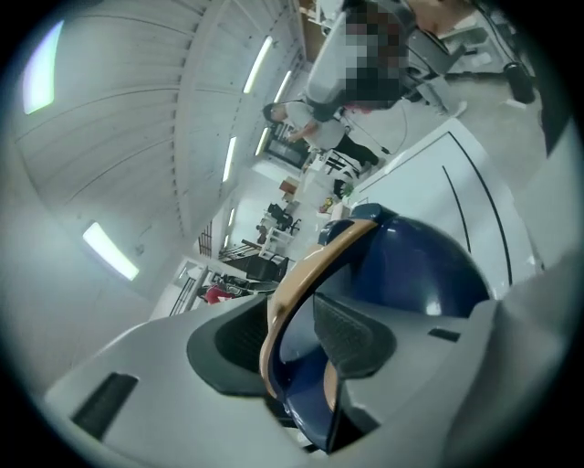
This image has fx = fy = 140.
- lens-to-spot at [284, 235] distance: 426 centimeters
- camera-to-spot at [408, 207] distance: 33 centimeters
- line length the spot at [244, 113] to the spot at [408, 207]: 441 centimeters
